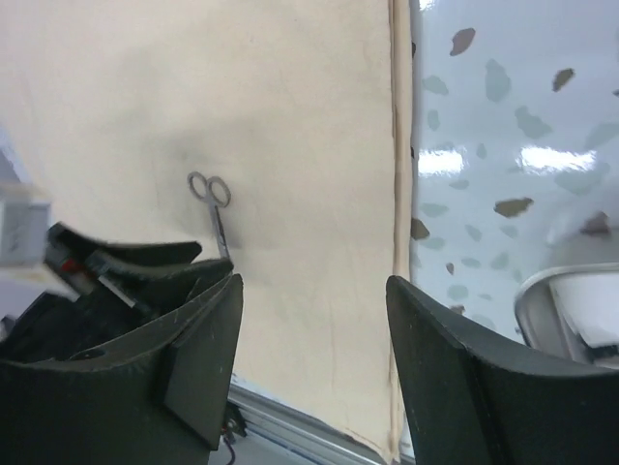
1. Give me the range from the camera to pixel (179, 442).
8 cm
